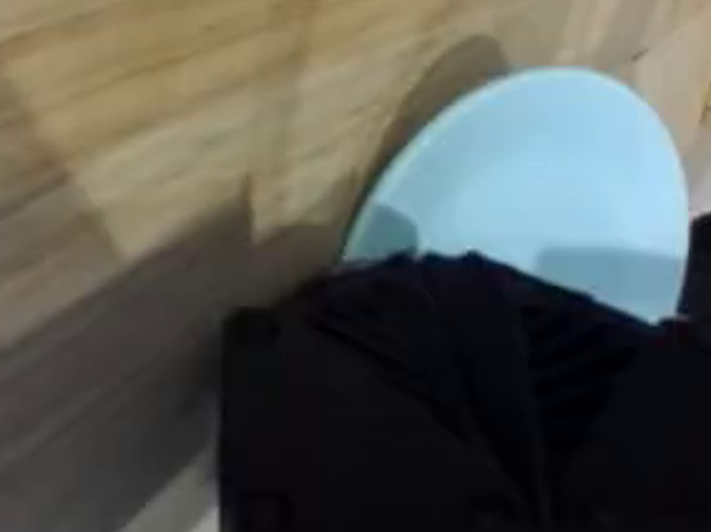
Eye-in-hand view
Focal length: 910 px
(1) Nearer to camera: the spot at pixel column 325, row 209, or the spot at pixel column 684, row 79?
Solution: The spot at pixel column 325, row 209
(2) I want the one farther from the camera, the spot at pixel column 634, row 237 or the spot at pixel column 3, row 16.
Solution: The spot at pixel column 634, row 237
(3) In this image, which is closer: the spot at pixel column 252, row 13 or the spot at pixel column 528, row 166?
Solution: The spot at pixel column 252, row 13
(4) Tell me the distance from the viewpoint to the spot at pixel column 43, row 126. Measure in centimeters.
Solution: 11.1 cm
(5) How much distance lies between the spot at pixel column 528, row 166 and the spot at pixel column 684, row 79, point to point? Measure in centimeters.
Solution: 29.9 cm
